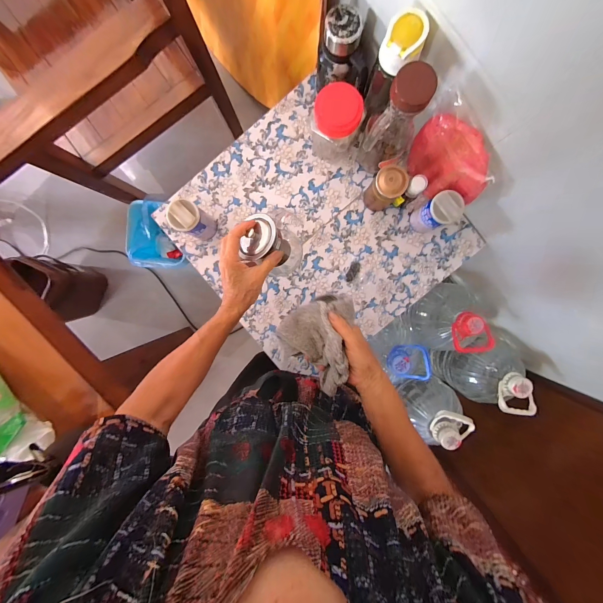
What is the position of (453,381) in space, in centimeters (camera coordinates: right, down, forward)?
(54.3, 28.4, 97.2)

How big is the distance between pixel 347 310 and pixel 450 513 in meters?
0.261

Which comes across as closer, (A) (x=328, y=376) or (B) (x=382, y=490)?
(B) (x=382, y=490)

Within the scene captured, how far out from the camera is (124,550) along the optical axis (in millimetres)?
181

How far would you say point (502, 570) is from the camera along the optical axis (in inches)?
9.33

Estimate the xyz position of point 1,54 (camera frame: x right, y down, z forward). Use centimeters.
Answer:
(-91.7, -75.5, 83.1)

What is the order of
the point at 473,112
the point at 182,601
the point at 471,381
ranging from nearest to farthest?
the point at 182,601, the point at 473,112, the point at 471,381

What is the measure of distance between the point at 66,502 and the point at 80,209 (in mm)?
1377

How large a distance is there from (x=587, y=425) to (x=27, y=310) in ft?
4.636

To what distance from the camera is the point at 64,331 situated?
578 mm

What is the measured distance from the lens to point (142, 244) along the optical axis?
1.032m

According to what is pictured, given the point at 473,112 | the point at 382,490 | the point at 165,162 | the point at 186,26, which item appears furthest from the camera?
the point at 165,162

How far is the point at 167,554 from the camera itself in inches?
7.38

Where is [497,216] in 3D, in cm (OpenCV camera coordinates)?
(42.9, -18.5, 59.5)

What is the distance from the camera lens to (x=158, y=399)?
0.338 metres

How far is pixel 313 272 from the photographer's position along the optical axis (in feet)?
2.234

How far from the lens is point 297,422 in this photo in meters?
0.333

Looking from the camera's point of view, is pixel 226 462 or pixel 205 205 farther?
pixel 205 205

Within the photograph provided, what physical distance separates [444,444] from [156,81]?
1.330 m

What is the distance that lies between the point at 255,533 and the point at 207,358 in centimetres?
22.7

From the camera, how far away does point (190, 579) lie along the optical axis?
0.175 meters

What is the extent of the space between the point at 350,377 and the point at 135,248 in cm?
97.3

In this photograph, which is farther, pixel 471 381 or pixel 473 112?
pixel 471 381
